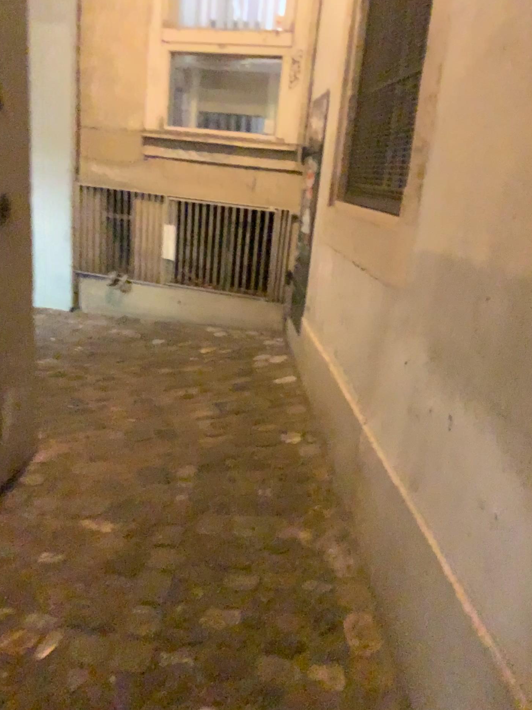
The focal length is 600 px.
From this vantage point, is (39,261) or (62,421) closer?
(62,421)

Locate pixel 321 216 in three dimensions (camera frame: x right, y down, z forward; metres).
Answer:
(0.26, -0.65, 2.80)

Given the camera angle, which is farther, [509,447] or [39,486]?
[39,486]

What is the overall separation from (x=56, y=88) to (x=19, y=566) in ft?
10.9

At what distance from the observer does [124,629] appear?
1.49 meters

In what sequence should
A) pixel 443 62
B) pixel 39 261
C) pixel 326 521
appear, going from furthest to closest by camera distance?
pixel 39 261 > pixel 326 521 > pixel 443 62

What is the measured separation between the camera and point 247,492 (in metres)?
2.10

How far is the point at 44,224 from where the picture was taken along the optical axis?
168 inches

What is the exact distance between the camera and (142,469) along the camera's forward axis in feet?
7.15

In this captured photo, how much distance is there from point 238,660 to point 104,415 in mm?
1393

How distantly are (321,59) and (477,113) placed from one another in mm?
2284

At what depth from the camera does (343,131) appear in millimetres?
2629

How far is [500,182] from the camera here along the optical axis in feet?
3.53

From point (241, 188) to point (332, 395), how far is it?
2010 mm

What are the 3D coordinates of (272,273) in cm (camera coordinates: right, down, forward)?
(4, -52, 384)

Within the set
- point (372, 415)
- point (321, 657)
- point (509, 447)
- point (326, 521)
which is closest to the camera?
point (509, 447)

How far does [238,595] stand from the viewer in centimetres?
162

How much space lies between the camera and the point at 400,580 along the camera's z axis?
1384 millimetres

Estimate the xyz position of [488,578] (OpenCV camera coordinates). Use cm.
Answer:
(37, 37, 101)

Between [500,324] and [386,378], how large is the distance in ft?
1.98

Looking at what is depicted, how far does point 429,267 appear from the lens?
137 cm

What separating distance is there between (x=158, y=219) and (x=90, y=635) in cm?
300

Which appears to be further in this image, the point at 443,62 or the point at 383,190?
the point at 383,190
